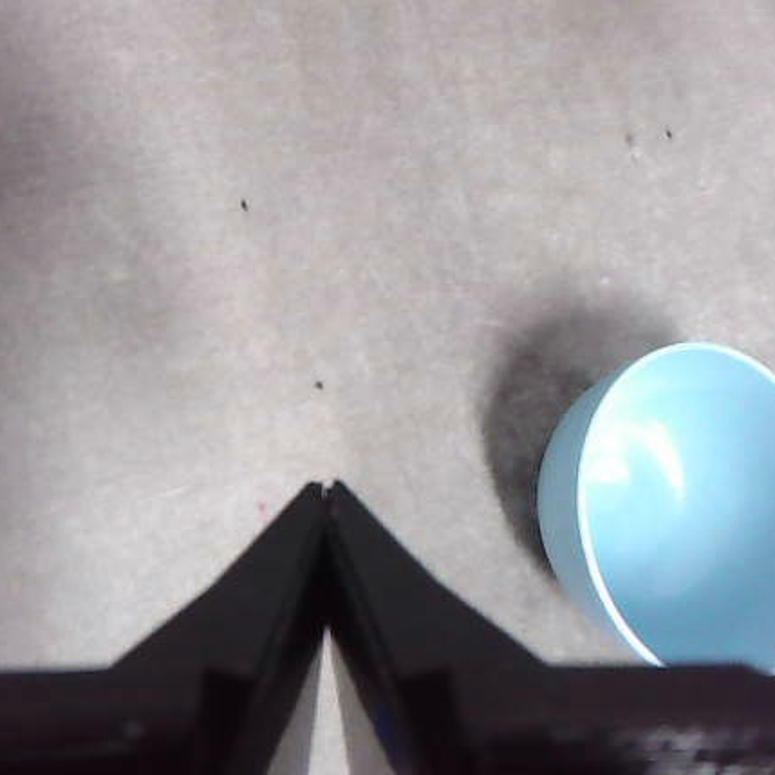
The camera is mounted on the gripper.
planar end effector move to the blue bowl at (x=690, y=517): 15 centimeters right, 12 centimeters down
